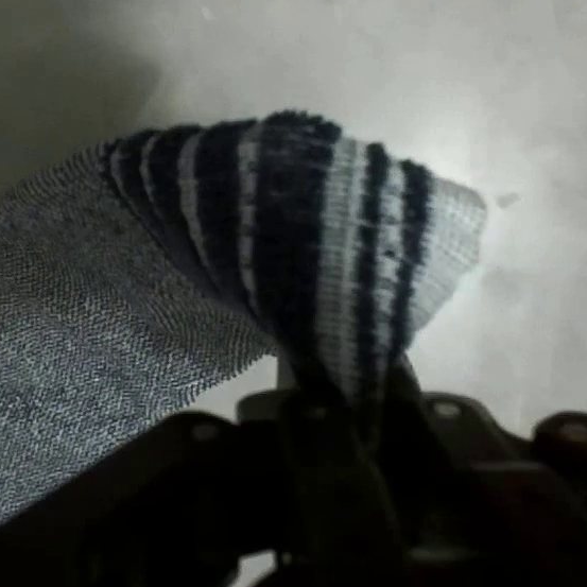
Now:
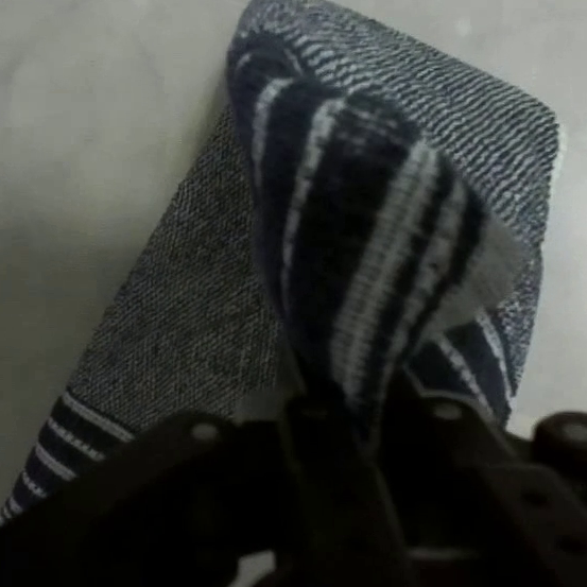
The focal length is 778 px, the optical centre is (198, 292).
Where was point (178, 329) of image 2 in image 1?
out of view
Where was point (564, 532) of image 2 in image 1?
on the gripper
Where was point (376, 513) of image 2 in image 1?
on the gripper
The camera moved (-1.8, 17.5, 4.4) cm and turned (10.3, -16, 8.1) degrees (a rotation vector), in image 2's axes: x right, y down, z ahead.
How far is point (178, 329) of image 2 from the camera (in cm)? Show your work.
Match in image 1: out of view, so can't triangulate
Depth by eye ~ 43.9 cm
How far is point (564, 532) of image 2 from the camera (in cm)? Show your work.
Match in image 1: it moves with the camera, so can't triangulate
Depth by eye ~ 9.1 cm
